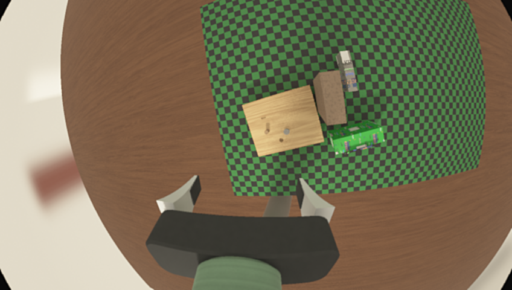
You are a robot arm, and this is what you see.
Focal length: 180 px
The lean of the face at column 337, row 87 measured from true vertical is 90 degrees.
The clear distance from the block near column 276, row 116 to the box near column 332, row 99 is 0.4 centimeters.
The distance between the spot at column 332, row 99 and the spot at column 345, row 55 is 16.4 centimeters.
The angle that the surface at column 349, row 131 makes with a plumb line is 0 degrees.
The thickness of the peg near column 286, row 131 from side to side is 1.3 centimeters.
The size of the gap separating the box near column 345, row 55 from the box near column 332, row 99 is 3.9 centimeters.
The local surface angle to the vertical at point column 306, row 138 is 90 degrees.
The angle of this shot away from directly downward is 23 degrees.
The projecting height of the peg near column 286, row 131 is 0.7 centimeters.
